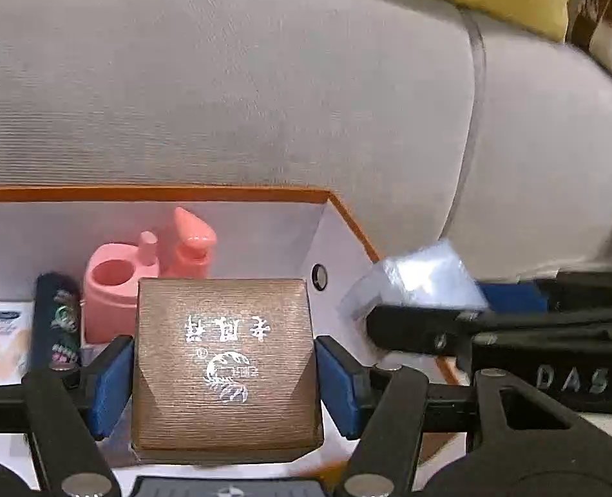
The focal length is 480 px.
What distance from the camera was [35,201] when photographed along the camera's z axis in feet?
0.880

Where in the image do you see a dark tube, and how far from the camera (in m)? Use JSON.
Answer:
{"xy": [56, 320], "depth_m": 0.292}

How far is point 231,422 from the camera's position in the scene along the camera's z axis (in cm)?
12.2

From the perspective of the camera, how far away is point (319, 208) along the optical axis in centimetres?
37.2

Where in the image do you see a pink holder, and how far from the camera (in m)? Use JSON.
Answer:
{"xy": [115, 290], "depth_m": 0.287}

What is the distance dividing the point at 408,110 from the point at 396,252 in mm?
143

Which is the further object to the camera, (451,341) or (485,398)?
(451,341)

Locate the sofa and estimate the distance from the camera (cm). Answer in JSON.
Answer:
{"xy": [162, 58], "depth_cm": 28.7}

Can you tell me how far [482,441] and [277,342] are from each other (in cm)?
7.4

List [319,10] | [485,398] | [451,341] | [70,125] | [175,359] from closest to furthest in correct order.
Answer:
1. [485,398]
2. [175,359]
3. [451,341]
4. [70,125]
5. [319,10]

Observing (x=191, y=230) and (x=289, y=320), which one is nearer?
(x=289, y=320)

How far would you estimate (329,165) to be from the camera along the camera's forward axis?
15.19 inches

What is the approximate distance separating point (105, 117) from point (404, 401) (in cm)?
27.1

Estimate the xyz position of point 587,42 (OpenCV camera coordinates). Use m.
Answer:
(0.437, -0.298, 0.586)

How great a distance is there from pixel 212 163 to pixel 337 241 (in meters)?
0.110

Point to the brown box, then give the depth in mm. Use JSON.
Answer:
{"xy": [223, 369], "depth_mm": 128}

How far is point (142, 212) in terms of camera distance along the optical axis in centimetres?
30.6

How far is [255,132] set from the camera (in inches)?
13.48

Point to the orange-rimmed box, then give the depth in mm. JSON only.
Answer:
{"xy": [131, 191], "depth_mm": 296}

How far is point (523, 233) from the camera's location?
56.4 centimetres

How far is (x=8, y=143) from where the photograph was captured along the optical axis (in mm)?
259

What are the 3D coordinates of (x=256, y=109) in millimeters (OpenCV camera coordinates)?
(-34, -100, 334)
